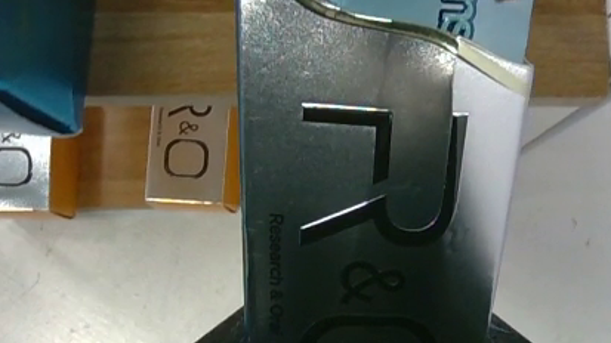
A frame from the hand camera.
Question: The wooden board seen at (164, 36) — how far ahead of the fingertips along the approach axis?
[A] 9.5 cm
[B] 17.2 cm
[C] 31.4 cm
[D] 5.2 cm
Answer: D

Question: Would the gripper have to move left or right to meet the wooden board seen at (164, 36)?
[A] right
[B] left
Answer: B

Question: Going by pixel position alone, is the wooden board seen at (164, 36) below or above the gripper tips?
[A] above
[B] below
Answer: A

